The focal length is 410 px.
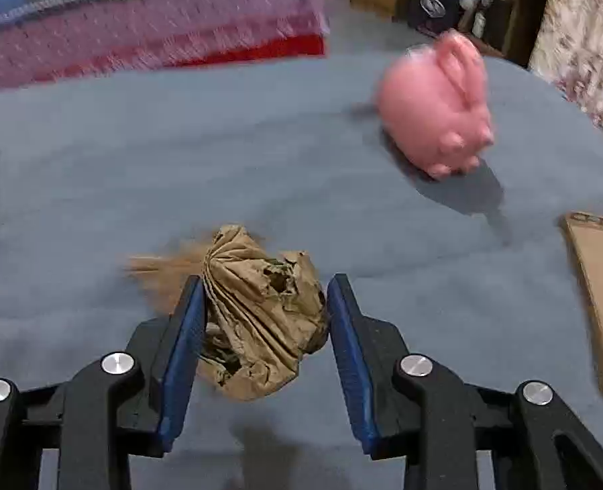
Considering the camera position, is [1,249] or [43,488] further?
[1,249]

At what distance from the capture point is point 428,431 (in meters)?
0.06

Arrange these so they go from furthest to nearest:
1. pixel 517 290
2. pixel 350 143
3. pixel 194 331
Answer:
pixel 350 143 > pixel 517 290 > pixel 194 331

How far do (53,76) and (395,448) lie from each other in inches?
41.36

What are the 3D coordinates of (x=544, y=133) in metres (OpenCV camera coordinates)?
(0.241, -0.100, 0.347)

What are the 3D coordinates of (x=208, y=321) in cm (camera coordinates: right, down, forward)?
(-2.5, 2.2, 11.2)

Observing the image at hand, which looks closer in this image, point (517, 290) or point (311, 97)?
point (517, 290)

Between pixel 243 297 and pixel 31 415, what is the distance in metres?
0.06

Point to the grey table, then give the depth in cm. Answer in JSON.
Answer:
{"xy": [105, 175], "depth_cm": 25.1}

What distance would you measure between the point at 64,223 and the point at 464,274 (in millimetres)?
238

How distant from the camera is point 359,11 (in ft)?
7.16

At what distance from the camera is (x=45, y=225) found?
21.7 centimetres

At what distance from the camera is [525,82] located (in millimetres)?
420

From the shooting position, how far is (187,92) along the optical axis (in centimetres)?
32.5

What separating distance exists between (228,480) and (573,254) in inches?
9.87

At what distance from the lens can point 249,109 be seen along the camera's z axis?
0.31 meters

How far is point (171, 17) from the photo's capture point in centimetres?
90.0

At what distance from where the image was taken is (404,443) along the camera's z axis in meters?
0.07
